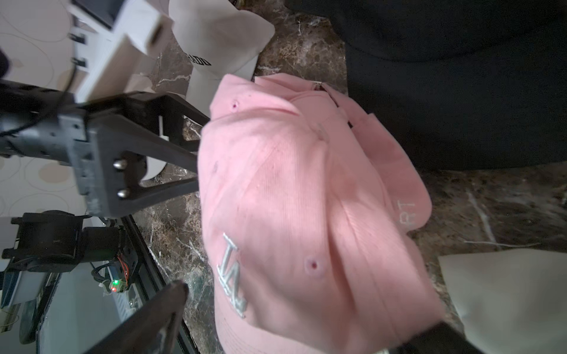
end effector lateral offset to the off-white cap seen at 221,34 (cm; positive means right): -7.8
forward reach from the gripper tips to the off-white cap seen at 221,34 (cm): 22.9
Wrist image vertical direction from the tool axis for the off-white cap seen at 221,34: up
